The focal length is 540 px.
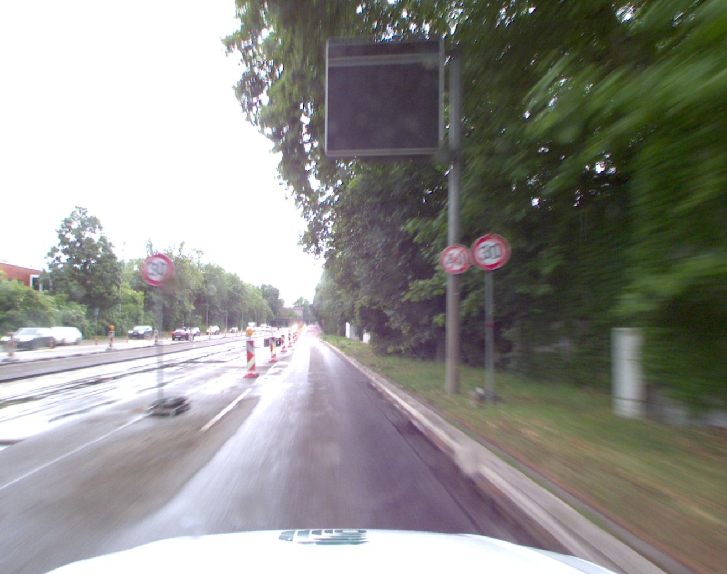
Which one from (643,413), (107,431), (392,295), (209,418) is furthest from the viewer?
(392,295)

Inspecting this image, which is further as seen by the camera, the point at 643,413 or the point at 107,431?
the point at 643,413

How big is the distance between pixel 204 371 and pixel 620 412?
14.5 m

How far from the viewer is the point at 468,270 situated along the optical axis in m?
11.4

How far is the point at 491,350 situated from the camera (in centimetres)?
1767

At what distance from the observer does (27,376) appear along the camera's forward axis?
1611cm

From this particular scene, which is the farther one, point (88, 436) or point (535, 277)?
point (535, 277)

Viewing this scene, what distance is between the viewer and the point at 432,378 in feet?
46.1

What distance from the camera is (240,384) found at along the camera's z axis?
49.0 ft

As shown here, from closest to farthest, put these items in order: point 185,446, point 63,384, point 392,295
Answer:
1. point 185,446
2. point 63,384
3. point 392,295

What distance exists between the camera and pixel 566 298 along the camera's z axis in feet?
41.0

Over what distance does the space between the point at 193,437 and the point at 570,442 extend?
492 centimetres

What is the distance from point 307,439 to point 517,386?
569cm

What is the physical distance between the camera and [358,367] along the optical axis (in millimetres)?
21676

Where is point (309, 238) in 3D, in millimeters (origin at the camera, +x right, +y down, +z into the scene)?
(-3422, -2796, 31887)

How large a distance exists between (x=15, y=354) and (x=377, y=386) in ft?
58.6

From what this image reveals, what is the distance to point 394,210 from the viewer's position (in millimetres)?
18595

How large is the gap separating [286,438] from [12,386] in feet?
35.0

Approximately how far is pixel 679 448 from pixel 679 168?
158 inches

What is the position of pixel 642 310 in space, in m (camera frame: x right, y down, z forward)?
(4.03, 0.37, 8.28)

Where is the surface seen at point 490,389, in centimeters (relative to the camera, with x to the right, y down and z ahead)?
(256, 212, 1130)

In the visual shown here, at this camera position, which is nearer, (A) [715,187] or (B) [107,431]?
(A) [715,187]

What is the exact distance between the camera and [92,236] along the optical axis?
60113mm
